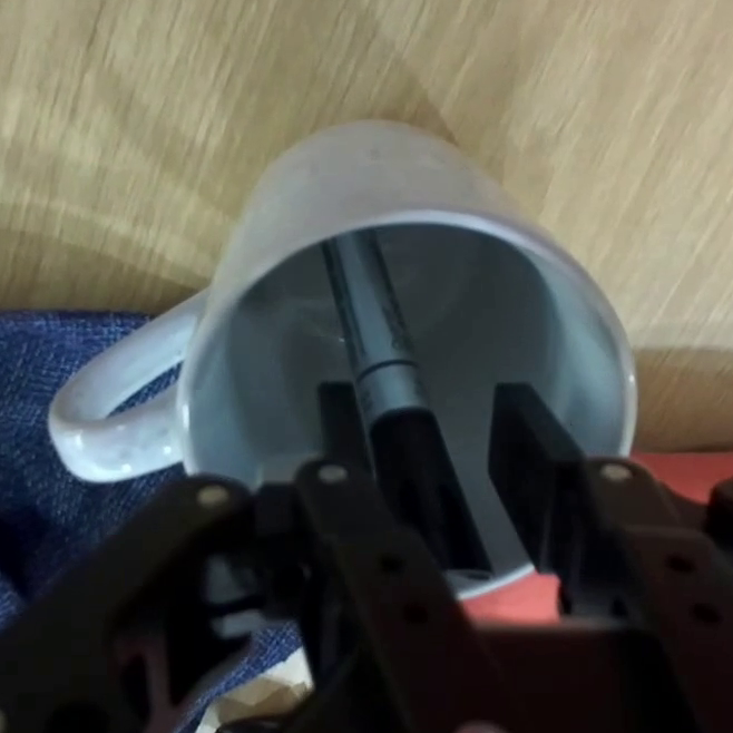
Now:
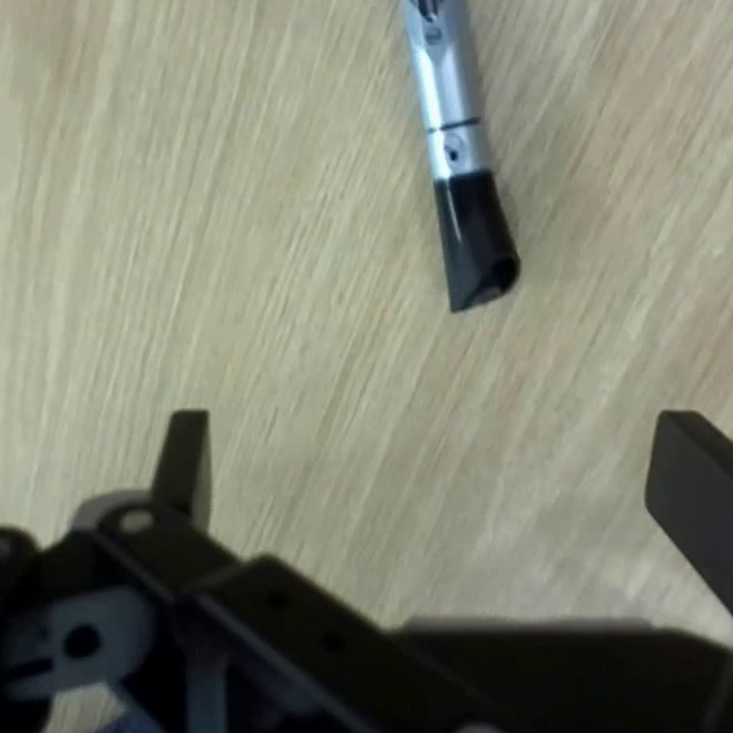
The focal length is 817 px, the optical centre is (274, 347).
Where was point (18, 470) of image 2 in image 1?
out of view
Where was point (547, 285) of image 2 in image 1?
out of view
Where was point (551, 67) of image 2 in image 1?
out of view
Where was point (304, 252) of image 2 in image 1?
out of view
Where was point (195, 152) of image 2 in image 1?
out of view
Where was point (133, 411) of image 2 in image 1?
out of view
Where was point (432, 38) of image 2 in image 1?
out of view
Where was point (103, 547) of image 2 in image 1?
on the gripper
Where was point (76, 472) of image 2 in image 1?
out of view
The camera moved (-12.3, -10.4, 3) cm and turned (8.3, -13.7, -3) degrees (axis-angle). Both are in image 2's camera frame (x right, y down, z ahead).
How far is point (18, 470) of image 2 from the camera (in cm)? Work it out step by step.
Match in image 1: out of view, so can't triangulate
Estimated depth ≈ 29.1 cm
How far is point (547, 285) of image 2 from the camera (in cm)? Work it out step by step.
Match in image 1: out of view, so can't triangulate
Estimated depth ≈ 22.8 cm
